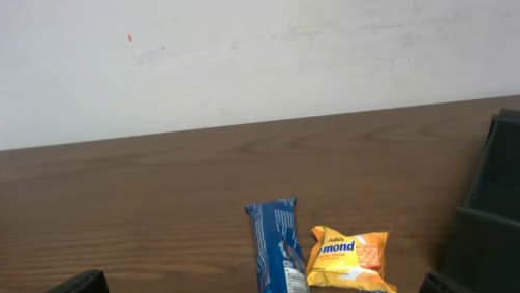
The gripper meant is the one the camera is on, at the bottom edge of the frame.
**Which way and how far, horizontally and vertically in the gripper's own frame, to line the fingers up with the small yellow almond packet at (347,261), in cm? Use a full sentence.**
Move the gripper 7.3 cm to the right and 11.7 cm down.

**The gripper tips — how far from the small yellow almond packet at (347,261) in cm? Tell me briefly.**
Looks like 20.0 cm.

